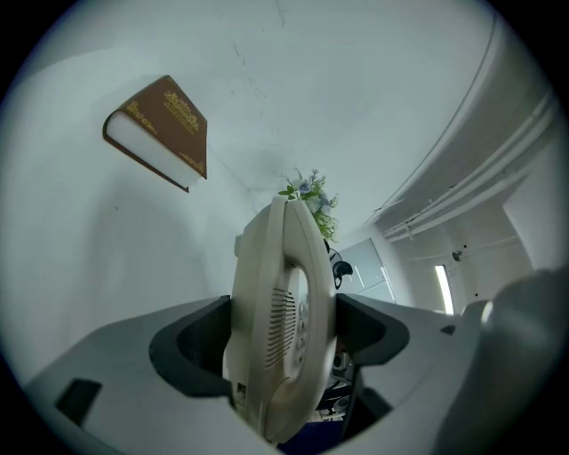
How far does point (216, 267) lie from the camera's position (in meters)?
0.213

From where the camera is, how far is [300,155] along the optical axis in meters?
0.489

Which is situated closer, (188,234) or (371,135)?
(188,234)

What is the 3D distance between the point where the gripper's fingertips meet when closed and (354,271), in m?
3.294

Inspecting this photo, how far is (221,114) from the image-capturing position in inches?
10.41

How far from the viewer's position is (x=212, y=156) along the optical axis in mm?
340

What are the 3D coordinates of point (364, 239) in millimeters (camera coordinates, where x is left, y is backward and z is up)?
(-1923, -2900, -233)

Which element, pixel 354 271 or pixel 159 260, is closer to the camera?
pixel 159 260

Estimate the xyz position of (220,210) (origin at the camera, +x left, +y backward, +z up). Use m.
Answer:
(0.146, -0.299, 0.046)

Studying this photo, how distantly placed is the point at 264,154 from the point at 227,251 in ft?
1.169

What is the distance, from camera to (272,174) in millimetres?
541

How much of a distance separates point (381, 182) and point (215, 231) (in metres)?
1.266

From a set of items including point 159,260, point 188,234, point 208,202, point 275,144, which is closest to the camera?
point 159,260

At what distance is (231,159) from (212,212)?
9.74 inches

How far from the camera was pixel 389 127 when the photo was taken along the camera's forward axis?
42.6 cm

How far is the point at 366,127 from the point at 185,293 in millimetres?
732

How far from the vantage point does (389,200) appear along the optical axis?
5.208 feet

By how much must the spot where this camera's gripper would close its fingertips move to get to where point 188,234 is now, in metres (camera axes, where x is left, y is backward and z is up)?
(0.150, -0.068, 0.047)

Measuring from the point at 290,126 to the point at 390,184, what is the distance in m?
1.231

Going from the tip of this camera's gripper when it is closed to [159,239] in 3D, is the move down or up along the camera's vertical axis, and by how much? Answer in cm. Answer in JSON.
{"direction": "up", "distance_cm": 4.2}

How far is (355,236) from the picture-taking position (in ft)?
9.734

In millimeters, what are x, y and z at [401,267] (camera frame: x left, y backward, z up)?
(-2863, -2565, -925)

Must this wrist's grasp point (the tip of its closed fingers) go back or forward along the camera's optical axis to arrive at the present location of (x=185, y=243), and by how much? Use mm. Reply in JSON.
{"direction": "forward", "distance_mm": 57}

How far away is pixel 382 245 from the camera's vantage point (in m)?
2.765

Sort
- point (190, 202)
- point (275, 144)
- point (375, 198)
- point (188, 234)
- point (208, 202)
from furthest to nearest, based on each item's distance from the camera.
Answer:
point (375, 198) → point (275, 144) → point (208, 202) → point (190, 202) → point (188, 234)

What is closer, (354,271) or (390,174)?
(390,174)

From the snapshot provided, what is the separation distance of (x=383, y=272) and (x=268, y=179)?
343.1 centimetres
